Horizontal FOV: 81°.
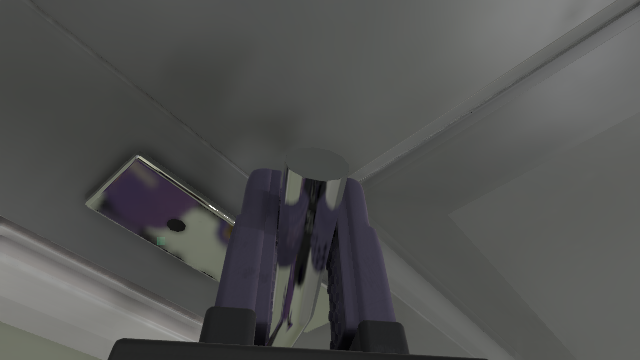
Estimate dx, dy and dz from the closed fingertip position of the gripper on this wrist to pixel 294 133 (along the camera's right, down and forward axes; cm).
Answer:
(-0.5, -2.3, 2.2)

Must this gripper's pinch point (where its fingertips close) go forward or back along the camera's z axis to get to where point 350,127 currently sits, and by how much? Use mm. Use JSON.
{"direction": "forward", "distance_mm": 21}

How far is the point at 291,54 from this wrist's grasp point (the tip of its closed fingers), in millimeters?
48

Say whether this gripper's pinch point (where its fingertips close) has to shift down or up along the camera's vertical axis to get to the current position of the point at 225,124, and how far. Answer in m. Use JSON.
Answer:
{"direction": "up", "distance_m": 0.026}

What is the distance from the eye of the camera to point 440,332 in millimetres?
252

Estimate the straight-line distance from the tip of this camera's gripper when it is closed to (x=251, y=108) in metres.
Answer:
0.04

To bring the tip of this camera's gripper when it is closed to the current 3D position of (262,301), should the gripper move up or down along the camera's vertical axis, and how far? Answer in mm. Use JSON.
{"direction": "down", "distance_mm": 24}

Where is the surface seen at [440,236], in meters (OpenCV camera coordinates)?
(0.065, 0.031, 0.202)

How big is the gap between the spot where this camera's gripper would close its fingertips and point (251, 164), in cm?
4.1

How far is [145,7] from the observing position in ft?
0.40

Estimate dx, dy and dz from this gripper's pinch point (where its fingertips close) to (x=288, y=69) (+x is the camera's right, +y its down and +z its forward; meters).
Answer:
(-0.006, -0.044, 0.005)

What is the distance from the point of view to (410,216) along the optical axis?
0.19 m

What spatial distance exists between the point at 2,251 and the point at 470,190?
0.738 ft

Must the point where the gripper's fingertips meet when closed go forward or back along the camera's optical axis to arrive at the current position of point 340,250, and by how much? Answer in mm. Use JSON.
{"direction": "back", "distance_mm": 30}

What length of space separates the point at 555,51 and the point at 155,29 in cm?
14.0

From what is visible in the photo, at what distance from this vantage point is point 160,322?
221 mm

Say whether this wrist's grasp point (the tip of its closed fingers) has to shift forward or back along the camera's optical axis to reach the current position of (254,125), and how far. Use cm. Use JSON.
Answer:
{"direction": "forward", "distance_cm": 1.9}

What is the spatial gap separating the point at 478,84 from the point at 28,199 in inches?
7.83

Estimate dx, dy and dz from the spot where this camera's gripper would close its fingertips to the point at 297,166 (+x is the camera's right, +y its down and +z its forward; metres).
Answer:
(0.000, -0.007, -0.037)

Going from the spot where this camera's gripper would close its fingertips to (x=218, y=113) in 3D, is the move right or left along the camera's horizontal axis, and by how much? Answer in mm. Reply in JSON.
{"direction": "left", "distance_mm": 34}
